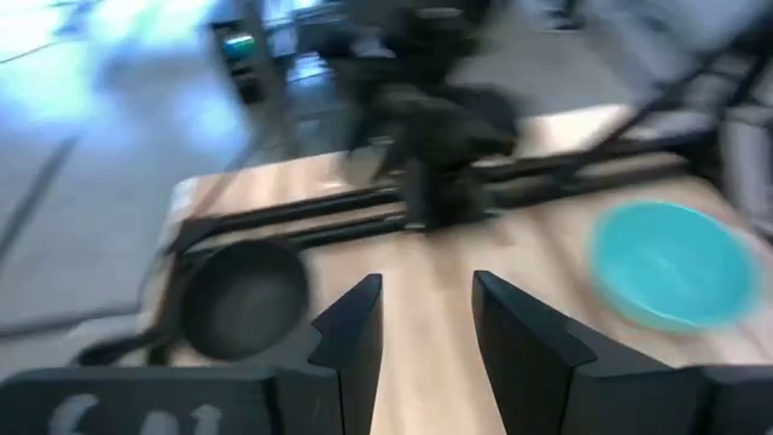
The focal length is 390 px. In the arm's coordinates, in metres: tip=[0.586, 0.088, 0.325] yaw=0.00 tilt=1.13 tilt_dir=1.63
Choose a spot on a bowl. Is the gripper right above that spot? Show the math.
Bowl: at (674, 270)
Spot straight below the gripper: below the image
Error right in the image: about 0.274 m
Error up in the image: about 0.204 m
Image right, in the arm's axes = (cos(yaw), sin(yaw)) = (cos(0.00), sin(0.00)) = (1.000, 0.000)
Image up, in the arm's axes = (-sin(yaw), cos(yaw)) = (0.000, 1.000)
Move = error right * image right + error up * image up = 0.274 * (1.000, 0.000) + 0.204 * (0.000, 1.000) = (0.274, 0.204) m
Goal = tip + move = (0.586, 0.088) + (0.274, 0.204) = (0.860, 0.292) m
Distance to move = sqrt(0.274^2 + 0.204^2) = 0.342 m
Lined up (within 0.02 m)? 0.342 >= 0.02, so no
